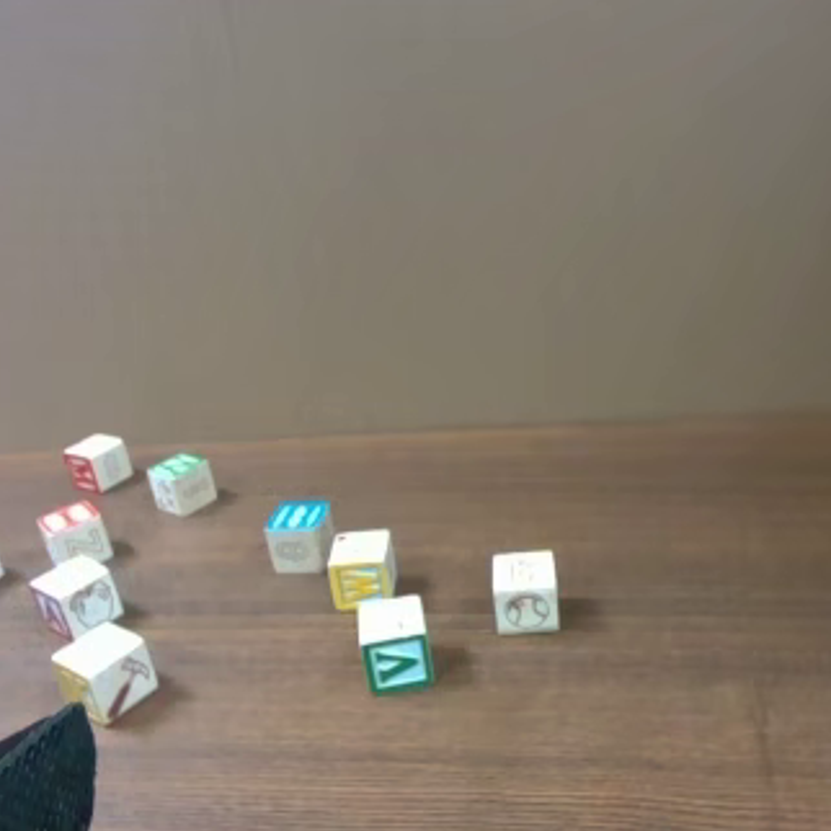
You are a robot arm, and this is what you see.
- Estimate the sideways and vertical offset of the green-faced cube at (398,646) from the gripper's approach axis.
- 4.5 cm left, then 16.1 cm down.
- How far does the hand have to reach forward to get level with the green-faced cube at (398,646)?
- 22.9 cm.
